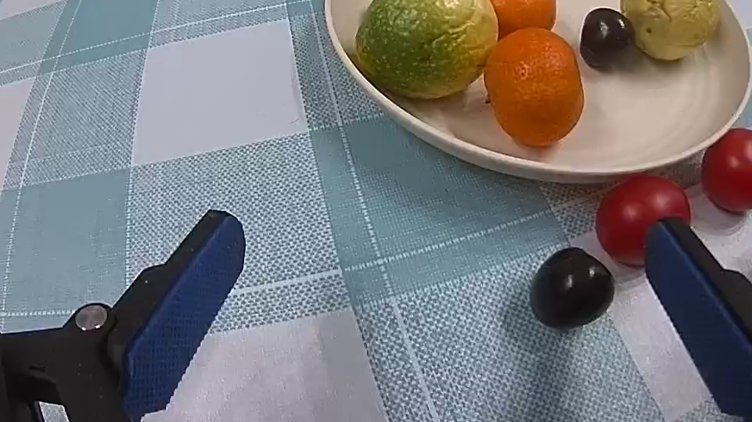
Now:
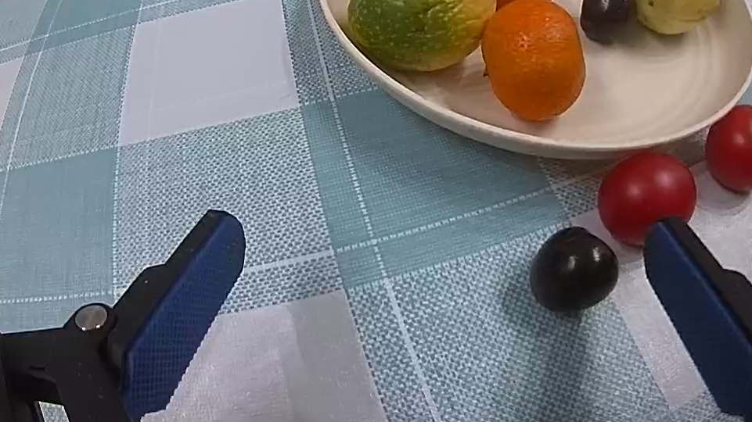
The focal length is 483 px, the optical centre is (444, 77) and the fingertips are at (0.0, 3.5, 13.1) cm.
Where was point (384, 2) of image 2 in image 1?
[391, 33]
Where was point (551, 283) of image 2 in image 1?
[550, 301]
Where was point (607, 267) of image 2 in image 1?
[603, 286]
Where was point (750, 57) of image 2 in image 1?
[746, 81]
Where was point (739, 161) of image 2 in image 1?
[734, 183]
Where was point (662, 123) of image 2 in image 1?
[659, 147]
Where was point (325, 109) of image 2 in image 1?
[333, 134]
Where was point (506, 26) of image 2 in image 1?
[507, 56]
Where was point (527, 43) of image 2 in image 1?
[528, 71]
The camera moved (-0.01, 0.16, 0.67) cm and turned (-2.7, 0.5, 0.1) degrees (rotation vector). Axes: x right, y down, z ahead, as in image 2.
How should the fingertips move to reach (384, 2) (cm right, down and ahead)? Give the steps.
Match in image 1: (391, 33)
Lens distortion: small
With the camera's turn undone = (391, 33) rotated by (2.7, -0.5, -0.1) degrees = (386, 10)
Shift in y = 10 - 2 = 8 px, too small to triangulate
Estimated depth ≈ 15.6 cm
Right of the camera = (x - centre x) · depth / focal length = (384 - 444) · 15.6 / 483 = -1.9 cm
Down from the camera = (y - centre y) · depth / focal length = (2 - 77) · 15.6 / 483 = -2.4 cm
From the fingertips = (right, down, depth) - fingertips = (-1.9, -2.4, 15.6) - (0.0, 3.5, 13.1) = (-1.9, -5.9, 2.5) cm
Between the fingers? no
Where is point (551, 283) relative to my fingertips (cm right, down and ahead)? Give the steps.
Match in image 1: (550, 301)
Lens distortion: too large to triangulate
Estimated depth ≈ 11.5 cm
Right of the camera ≈ 2.8 cm
Down from the camera ≈ 5.3 cm
From the fingertips = (right, down, depth) - fingertips = (2.8, 5.3, 11.5) - (0.0, 3.5, 13.1) = (2.8, 1.8, -1.6) cm
Between the fingers? maybe
